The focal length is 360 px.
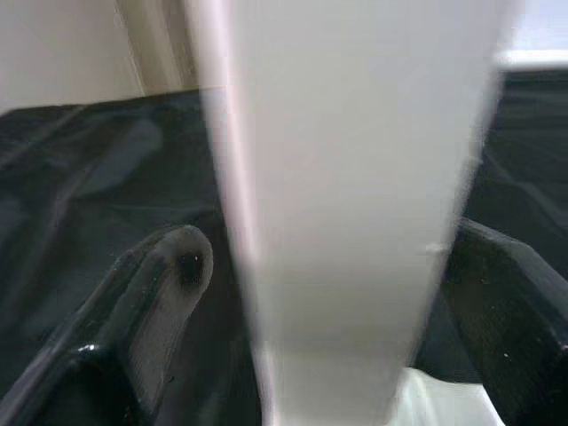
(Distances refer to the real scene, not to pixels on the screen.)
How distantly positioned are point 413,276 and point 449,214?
0.64 inches

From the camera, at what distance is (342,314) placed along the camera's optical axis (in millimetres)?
80

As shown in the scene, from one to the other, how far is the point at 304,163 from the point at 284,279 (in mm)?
26

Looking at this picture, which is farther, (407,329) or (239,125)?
(407,329)

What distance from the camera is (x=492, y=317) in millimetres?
71

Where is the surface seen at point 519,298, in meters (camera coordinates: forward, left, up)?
(0.063, -0.041, -0.015)

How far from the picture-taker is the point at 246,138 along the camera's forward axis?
0.200ft

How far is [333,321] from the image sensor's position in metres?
0.081

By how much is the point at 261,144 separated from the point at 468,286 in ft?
0.183

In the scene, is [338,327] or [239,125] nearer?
[239,125]

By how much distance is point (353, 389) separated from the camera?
0.099 meters

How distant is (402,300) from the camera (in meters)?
0.077

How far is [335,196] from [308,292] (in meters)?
0.024

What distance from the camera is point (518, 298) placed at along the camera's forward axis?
6.3 centimetres

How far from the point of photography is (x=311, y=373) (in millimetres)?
96

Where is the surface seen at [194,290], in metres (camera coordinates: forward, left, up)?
(0.090, 0.023, -0.020)

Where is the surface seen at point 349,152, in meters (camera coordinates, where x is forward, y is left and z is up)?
(0.060, -0.010, 0.010)

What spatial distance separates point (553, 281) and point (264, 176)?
5.5 centimetres

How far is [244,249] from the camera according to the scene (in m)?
0.073

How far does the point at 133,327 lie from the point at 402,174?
0.174ft
